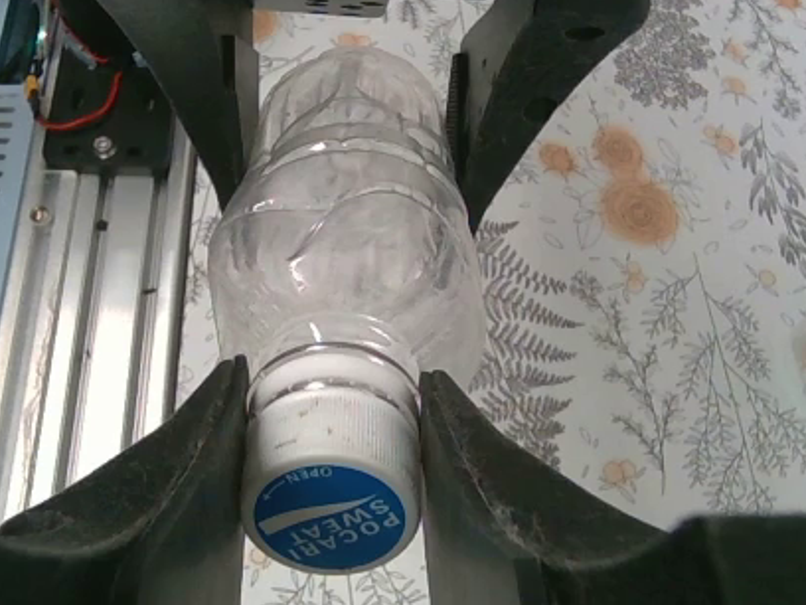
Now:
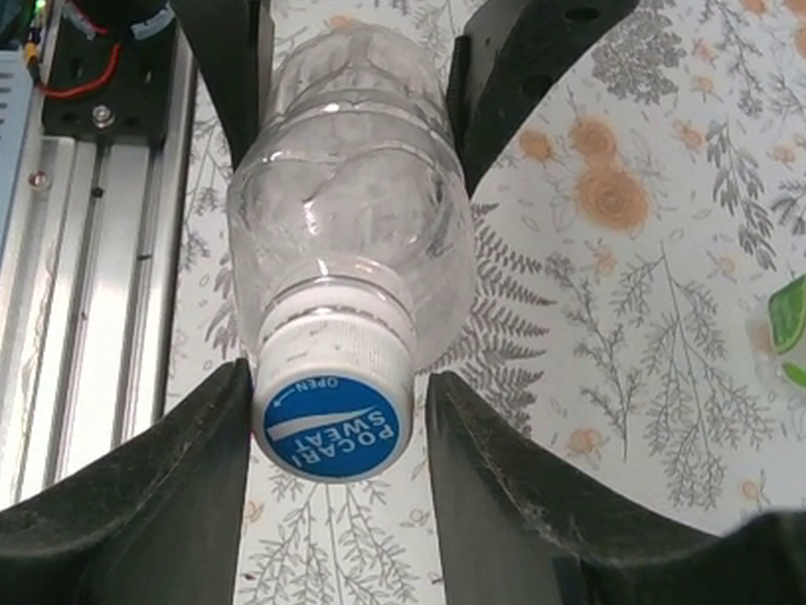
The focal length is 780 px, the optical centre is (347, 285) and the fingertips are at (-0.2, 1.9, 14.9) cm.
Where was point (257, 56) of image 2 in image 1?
[236, 92]
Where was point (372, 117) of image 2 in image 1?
[361, 156]
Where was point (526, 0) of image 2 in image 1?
[522, 21]
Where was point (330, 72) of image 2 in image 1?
[318, 103]
